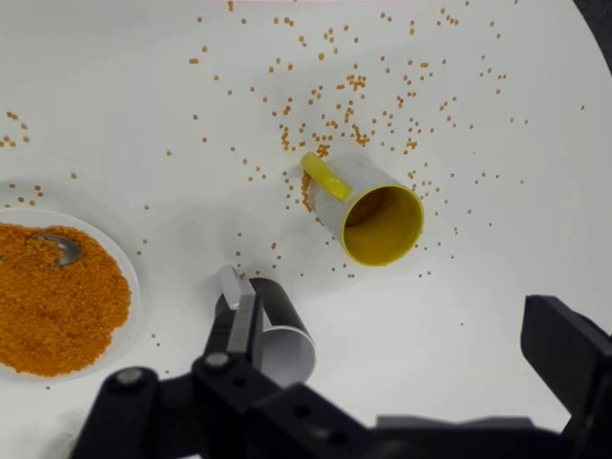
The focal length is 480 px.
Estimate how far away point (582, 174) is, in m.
0.604
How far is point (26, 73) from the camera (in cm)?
38.4
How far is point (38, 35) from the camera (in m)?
0.375
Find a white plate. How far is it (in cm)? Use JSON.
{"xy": [31, 218], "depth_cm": 42.3}
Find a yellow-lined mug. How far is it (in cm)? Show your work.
Position in the image: (379, 225)
Edge pixels: (331, 160), (404, 254)
Apparent size = √((404 − 331)² + (254 − 160)²) = 119 px
Actual size ≈ 11.8 cm
Distance from the camera = focal length × actual size ÷ apparent size = 480 × 11.8 ÷ 119 = 47.6 cm
